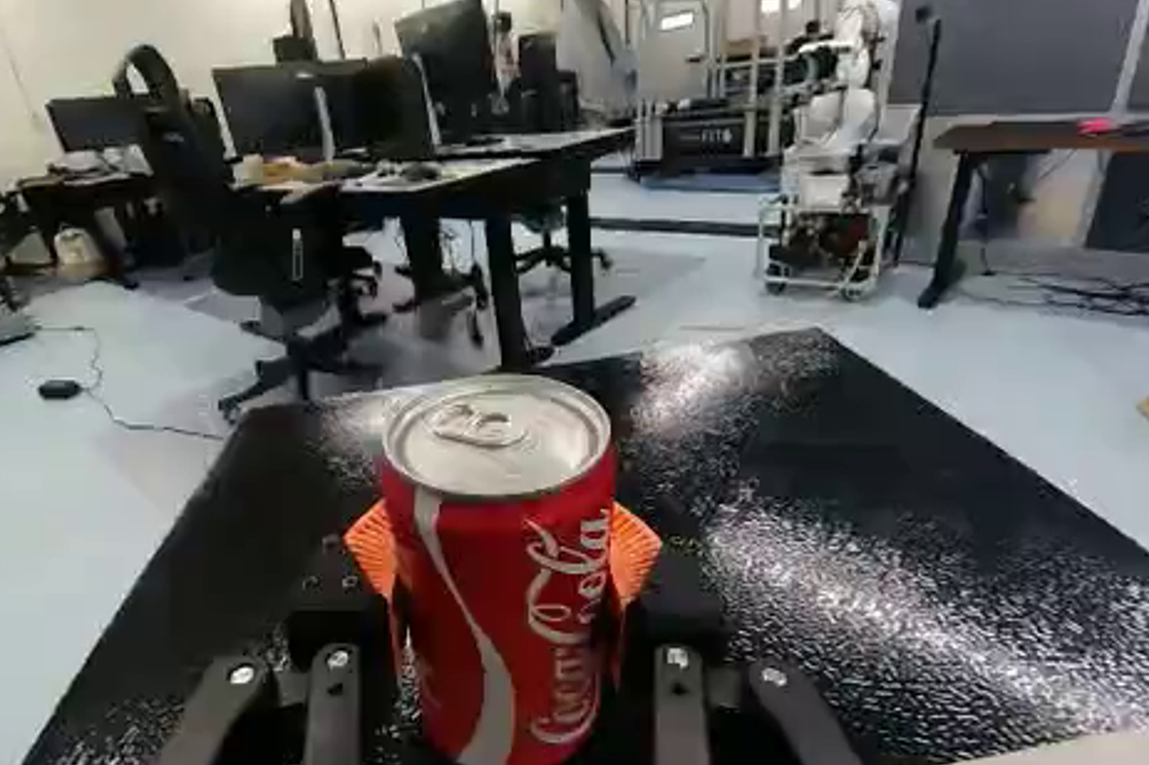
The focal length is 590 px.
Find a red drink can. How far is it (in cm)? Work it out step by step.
Pixel: (502, 570)
Edge pixels: (398, 576), (609, 576)
Apparent span = 609 - 398 = 211 px
True span ≈ 5.3 cm
Depth = focal length * true span / apparent span = 590 * 5.3 / 211 = 14.8 cm
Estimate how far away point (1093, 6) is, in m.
2.202
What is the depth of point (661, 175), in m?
5.785
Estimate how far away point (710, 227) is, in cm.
390.1
